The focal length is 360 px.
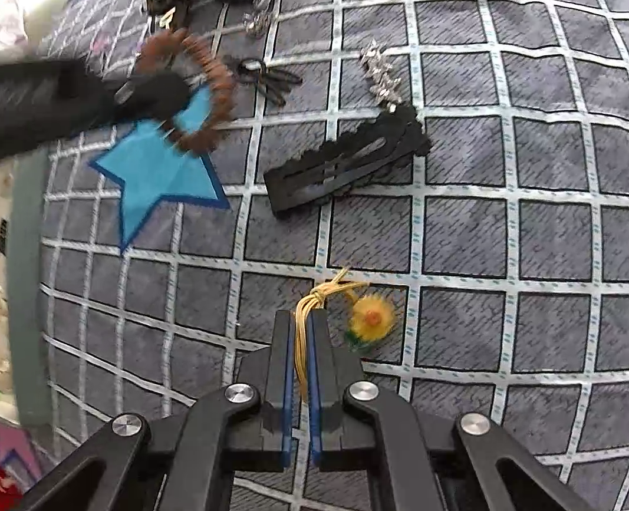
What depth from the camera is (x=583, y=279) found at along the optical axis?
0.12 m

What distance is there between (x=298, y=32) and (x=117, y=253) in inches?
7.00

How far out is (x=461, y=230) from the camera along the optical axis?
0.472 ft

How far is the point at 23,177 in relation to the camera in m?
0.23

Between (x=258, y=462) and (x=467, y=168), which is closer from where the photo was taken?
(x=258, y=462)

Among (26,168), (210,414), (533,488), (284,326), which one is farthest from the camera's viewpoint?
(26,168)

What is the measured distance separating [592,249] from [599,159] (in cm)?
4.2

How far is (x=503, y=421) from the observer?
0.13 meters

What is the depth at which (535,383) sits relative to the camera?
0.13m

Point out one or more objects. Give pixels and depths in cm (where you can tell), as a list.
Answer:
- cloth (570, 212): 12.8 cm
- black scalloped hair clip (347, 161): 15.9 cm
- black hair tie (267, 73)
- bracelet (211, 76)
- sunflower charm (371, 317): 14.7 cm
- rhinestone clip (379, 73): 15.7 cm

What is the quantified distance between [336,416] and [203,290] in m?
0.12

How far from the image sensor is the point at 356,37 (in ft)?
0.56

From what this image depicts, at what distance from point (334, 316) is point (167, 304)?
9.6 centimetres

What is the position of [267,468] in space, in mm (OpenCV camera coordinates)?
(-10, 47, 69)

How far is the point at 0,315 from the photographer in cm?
21.6

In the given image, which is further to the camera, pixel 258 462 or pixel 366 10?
pixel 366 10

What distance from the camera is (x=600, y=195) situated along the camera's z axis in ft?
0.40

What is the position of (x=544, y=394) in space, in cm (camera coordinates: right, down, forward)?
(9.8, 6.0, 12.4)
